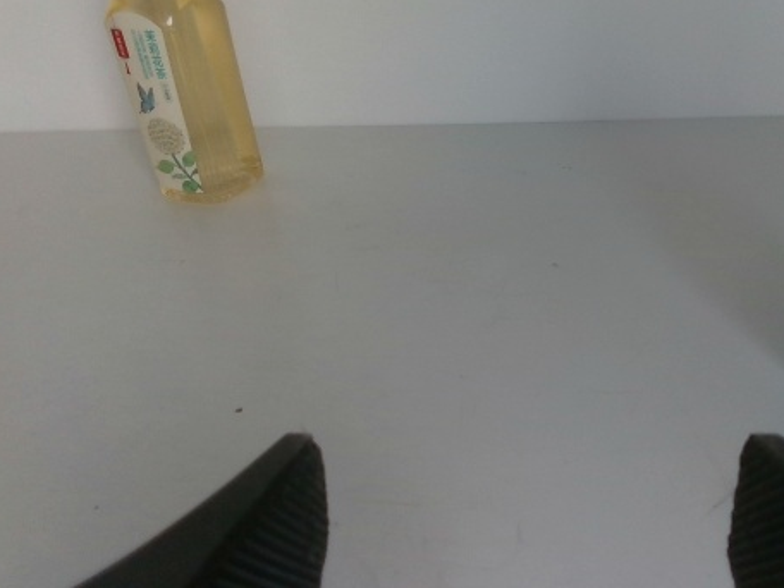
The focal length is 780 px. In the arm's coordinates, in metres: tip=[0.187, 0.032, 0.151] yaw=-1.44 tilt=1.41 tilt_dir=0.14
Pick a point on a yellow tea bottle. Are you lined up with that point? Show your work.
Yellow tea bottle: pixel (186, 90)
Going straight down, the gripper lands: below the picture
Gap right in the picture ≈ -0.202 m
Gap up in the picture ≈ 0.399 m
Picture right, in the arm's axes = (cos(yaw), sin(yaw)) = (cos(-1.44), sin(-1.44)) = (0.130, -0.991)
Picture up, in the arm's axes = (-sin(yaw), cos(yaw)) = (0.991, 0.130)
Move = gap right × picture right + gap up × picture up = -0.202 × (0.130, -0.991) + 0.399 × (0.991, 0.130) = (0.369, 0.252) m
Target = tip + move = (0.187, 0.032) + (0.369, 0.252) = (0.556, 0.284) m
Length of the move = √(0.369² + 0.252²) = 0.447 m
Lined up (within 0.02 m)? 0.447 ≥ 0.02, so no
